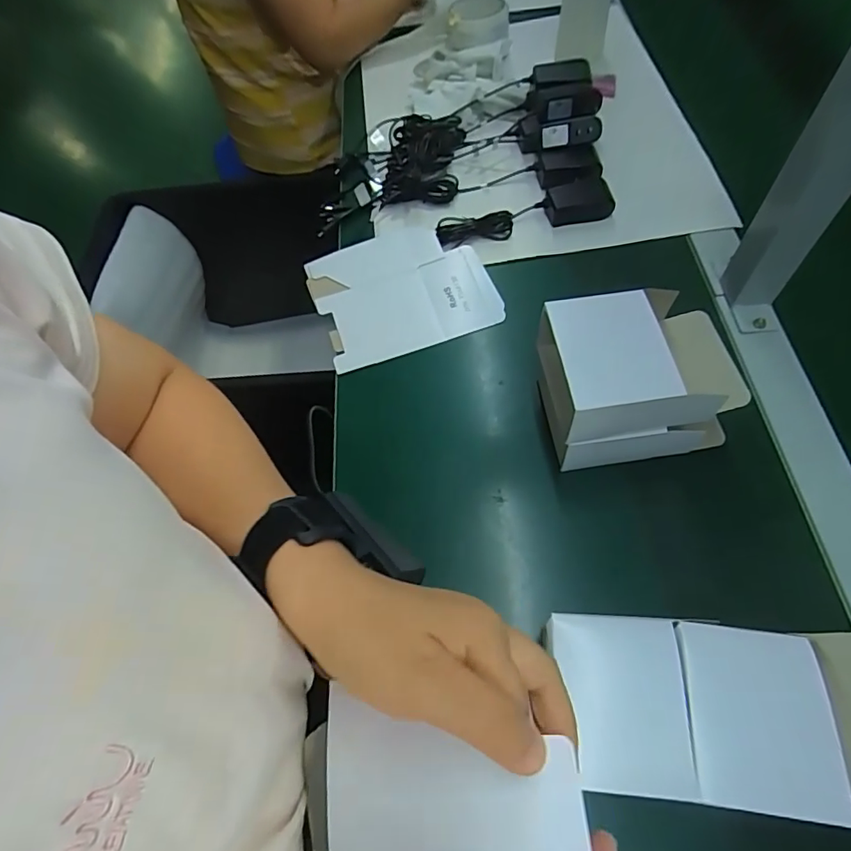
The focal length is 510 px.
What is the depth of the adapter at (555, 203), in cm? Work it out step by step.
Edge pixels: (437, 237), (612, 194)
True span ~ 21.1 cm
Span in pixels = sqrt((612 - 437)**2 + (237 - 194)**2) = 180 px
Distance = focal length * true span / span in pixels = 510 * 21.1 / 180 = 59.8 cm
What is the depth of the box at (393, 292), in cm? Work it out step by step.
Edge pixels: (317, 313), (479, 259)
True span ~ 19.1 cm
Span in pixels = sqrt((479 - 317)**2 + (313 - 259)**2) = 171 px
Distance = focal length * true span / span in pixels = 510 * 19.1 / 171 = 57.0 cm
